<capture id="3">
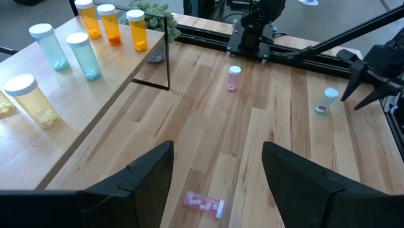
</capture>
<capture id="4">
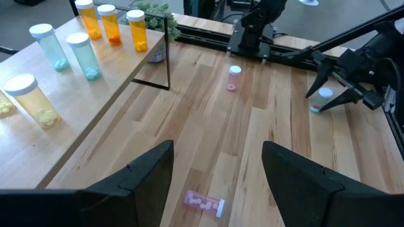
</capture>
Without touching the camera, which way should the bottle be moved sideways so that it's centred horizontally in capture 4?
Right

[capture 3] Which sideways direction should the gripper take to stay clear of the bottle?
Right

